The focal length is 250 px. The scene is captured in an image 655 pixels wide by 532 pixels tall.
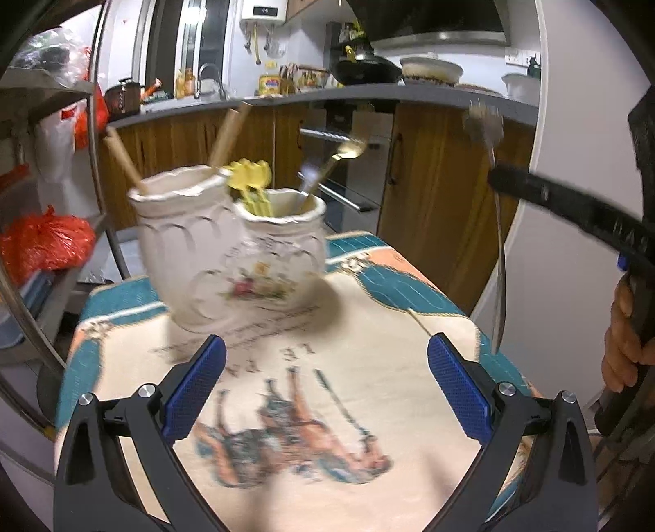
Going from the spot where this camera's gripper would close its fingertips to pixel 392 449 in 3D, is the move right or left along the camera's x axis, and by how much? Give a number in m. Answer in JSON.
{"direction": "right", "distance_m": 0.046}

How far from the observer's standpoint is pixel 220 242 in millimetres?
172

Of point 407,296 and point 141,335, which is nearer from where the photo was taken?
point 141,335

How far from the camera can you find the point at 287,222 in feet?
0.62

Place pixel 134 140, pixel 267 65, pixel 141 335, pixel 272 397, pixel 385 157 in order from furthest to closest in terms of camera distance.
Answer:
1. pixel 267 65
2. pixel 134 140
3. pixel 385 157
4. pixel 141 335
5. pixel 272 397

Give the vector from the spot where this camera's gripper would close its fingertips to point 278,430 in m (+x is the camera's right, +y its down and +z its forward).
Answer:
(-0.031, 0.075, 0.014)

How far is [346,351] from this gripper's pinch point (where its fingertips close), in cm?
8.8

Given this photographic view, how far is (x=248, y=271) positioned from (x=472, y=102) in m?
0.51

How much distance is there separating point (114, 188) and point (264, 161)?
100.1 cm

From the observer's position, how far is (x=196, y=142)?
1.21 meters

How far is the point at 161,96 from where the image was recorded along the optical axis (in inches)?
51.25

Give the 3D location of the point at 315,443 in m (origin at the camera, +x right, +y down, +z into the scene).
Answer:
(-0.006, 0.116, 0.138)

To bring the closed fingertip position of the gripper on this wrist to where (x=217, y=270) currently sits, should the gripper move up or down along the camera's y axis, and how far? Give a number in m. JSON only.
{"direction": "up", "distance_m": 0.033}

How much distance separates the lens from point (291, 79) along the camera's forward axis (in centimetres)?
150.5

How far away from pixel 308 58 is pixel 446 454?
2178 millimetres

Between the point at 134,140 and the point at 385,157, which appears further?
the point at 134,140

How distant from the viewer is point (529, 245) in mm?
286

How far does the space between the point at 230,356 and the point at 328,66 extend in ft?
6.76

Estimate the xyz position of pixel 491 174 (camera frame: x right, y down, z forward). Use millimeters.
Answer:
(100, -56, 119)

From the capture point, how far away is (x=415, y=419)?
15.4 centimetres

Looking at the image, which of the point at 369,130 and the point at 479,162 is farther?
the point at 369,130

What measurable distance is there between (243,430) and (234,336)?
0.09 metres

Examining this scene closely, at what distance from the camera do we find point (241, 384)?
0.564 ft

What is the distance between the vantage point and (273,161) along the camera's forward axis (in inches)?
59.91

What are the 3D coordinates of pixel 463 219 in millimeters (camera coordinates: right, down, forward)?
(308, -109, 493)

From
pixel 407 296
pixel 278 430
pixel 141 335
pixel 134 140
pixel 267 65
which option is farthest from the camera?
pixel 267 65

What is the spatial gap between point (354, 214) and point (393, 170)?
0.838 feet
